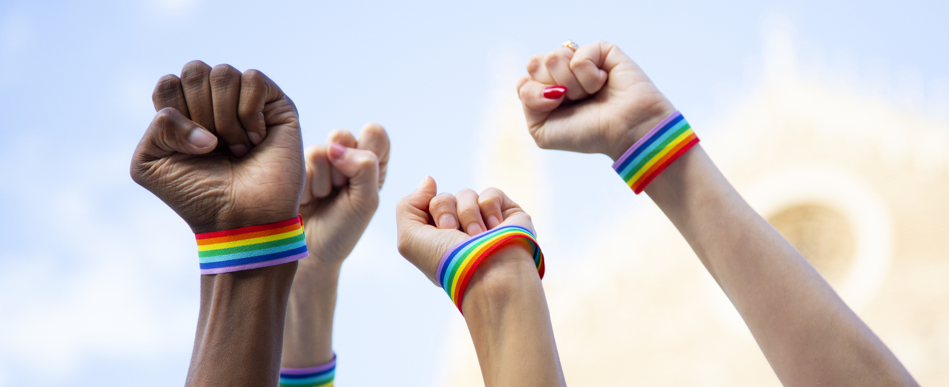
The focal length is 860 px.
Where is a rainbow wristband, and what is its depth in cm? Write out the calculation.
Position in the image: (252, 246)
Opposite edges: (197, 256), (303, 238)
Size in pixels = √((303 - 197)² + (256 - 238)²) = 108 px
Physical size ≈ 6.3 cm
Distance = focal length · physical size / size in pixels = 860 · 6.3 / 108 = 50.2 cm
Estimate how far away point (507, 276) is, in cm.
47.1
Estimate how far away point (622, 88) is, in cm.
56.8
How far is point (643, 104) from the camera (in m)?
0.558
